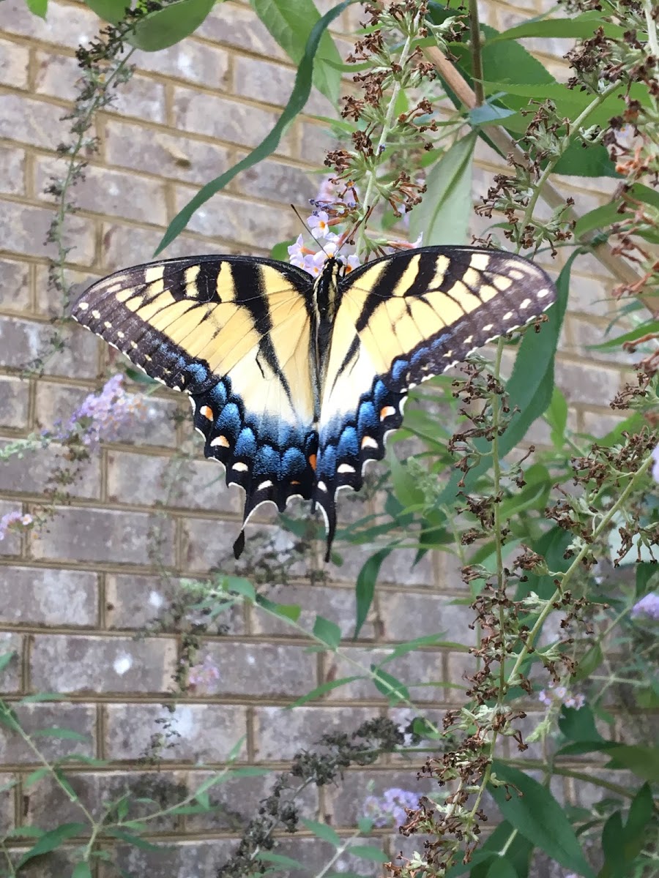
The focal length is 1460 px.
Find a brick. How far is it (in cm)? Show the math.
Pixel: (106, 792)
Edge pixels: (23, 804), (185, 792)
Apparent size = √((185 − 23)² + (804 − 792)²) = 162 px
Actual size ≈ 19.5 cm
Depth = focal length × actual size ÷ apparent size = 1460 × 19.5 ÷ 162 = 175.7 cm
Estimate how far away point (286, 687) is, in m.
1.94
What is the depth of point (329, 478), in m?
1.16
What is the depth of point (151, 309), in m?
1.22
